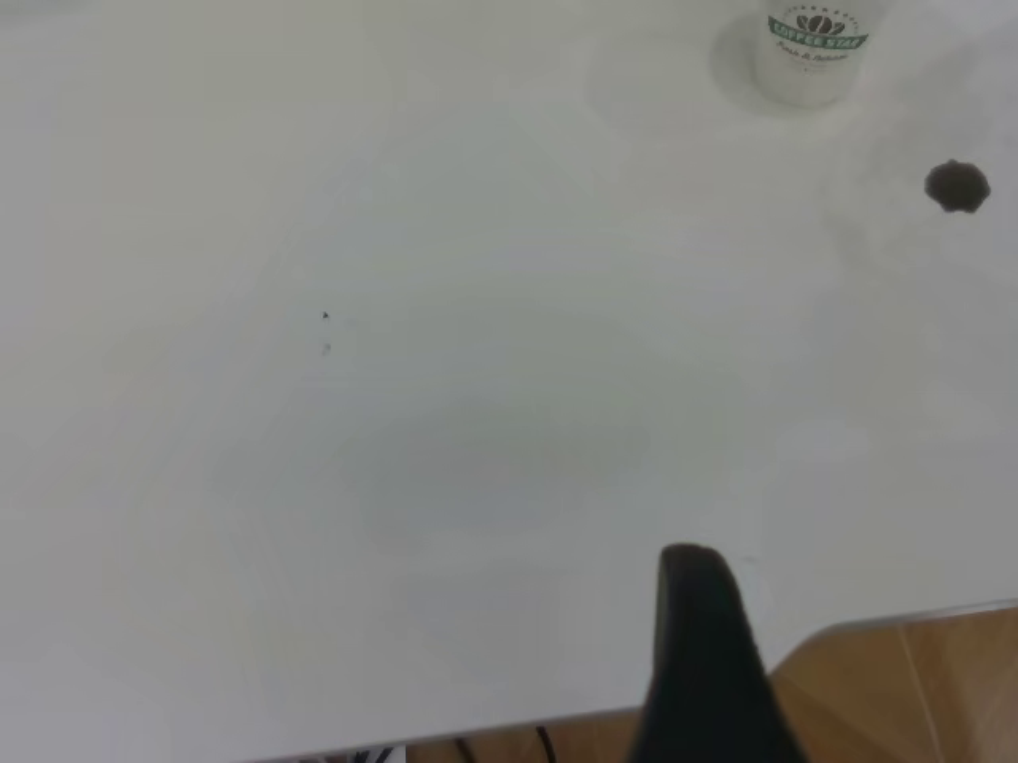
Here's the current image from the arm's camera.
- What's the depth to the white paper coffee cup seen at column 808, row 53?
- ~55.3 cm
